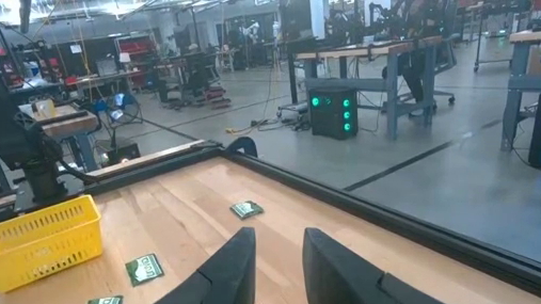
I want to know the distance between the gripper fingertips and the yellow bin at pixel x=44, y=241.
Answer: That's about 40.9 centimeters.
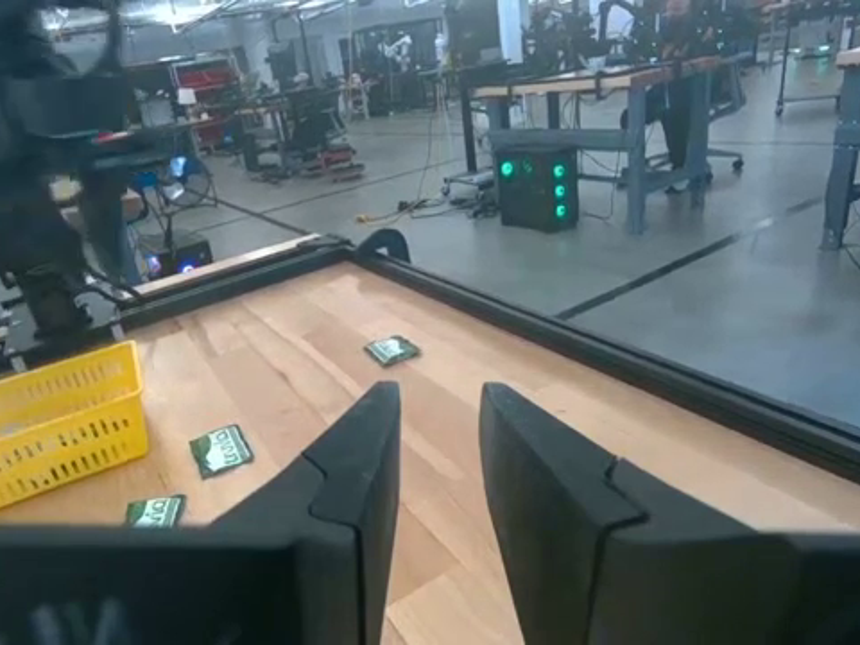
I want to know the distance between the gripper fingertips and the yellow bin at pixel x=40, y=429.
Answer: That's about 37.9 centimeters.
